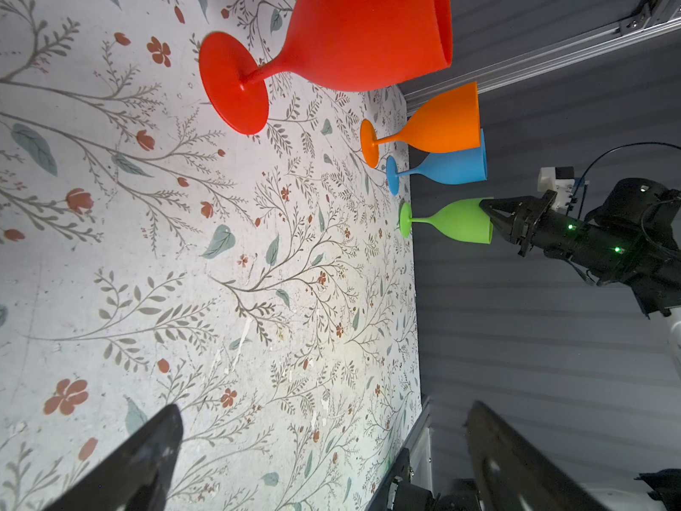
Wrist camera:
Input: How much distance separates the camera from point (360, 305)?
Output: 43.7 centimeters.
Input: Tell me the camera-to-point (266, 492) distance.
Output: 25.0 centimeters.
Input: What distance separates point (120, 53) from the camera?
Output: 16.5 centimeters.
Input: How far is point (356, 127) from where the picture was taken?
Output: 45.4 centimeters.
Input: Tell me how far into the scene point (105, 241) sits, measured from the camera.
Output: 15.3 centimeters.
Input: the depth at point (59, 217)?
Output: 13.6 centimeters.
